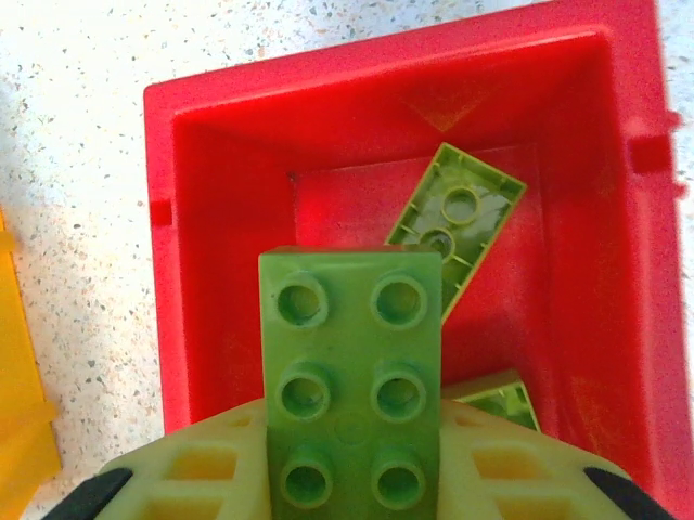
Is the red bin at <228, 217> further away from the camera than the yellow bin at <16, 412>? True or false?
false
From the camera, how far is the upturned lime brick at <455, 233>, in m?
About 0.144 metres from the camera.
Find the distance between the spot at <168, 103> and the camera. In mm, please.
Close to 109 millimetres.
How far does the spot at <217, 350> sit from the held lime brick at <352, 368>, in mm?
~65 millimetres
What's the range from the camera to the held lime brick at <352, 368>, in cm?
Depth: 6.9 centimetres.
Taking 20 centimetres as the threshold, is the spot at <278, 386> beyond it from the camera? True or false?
false
